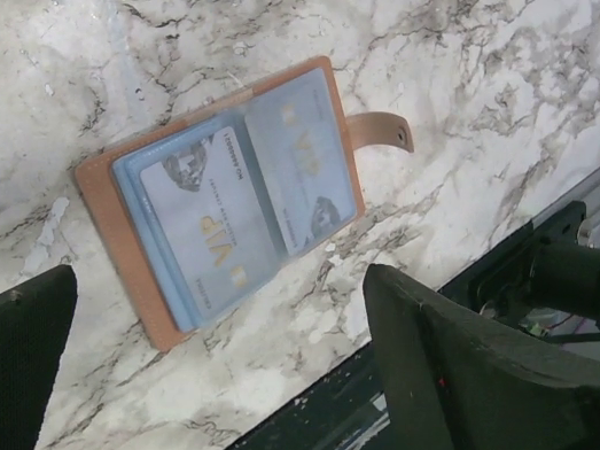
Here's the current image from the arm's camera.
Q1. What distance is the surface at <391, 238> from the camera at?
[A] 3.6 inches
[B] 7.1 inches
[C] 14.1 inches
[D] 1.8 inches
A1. [C] 14.1 inches

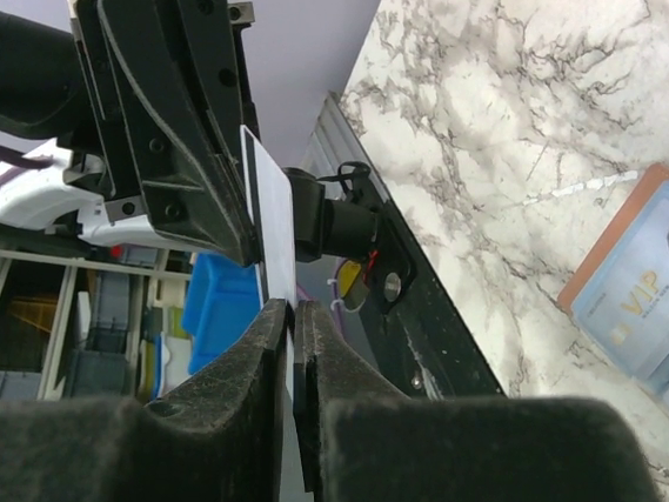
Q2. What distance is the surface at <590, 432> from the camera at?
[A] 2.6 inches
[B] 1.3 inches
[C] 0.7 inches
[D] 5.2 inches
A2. [B] 1.3 inches

